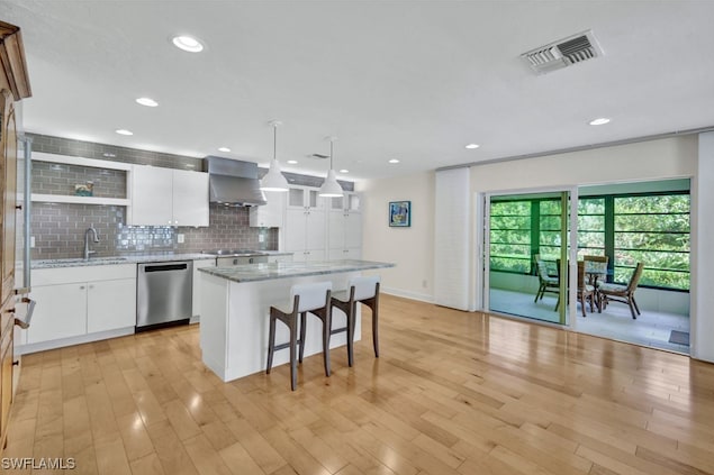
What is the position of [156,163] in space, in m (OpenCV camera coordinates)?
(-2.88, -1.07, 4.77)

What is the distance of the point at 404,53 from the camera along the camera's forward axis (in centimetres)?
206

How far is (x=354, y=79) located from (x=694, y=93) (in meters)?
2.69

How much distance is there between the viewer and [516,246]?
521cm

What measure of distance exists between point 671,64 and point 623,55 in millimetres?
408

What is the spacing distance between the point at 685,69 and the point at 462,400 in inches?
110

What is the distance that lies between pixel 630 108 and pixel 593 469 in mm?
2889

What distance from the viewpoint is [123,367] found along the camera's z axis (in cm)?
314

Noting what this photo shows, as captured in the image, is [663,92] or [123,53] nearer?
[123,53]

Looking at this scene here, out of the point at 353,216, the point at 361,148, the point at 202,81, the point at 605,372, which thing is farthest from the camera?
the point at 353,216

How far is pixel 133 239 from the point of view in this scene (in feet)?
15.0

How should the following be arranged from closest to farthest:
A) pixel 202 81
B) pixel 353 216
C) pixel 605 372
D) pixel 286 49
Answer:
1. pixel 286 49
2. pixel 202 81
3. pixel 605 372
4. pixel 353 216

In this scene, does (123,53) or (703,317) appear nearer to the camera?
(123,53)

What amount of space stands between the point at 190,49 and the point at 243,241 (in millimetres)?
3959

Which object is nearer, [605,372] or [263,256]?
[605,372]

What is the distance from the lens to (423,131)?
3688 millimetres

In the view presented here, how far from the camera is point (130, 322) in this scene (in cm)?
402

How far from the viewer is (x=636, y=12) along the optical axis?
5.47ft

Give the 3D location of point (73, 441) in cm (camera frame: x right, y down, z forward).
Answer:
(-176, 127, 206)

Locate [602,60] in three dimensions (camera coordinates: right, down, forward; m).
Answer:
(1.57, -1.14, 2.11)

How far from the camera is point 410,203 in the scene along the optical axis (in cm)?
653

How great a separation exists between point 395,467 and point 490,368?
1730 mm

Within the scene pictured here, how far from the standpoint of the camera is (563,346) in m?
3.87
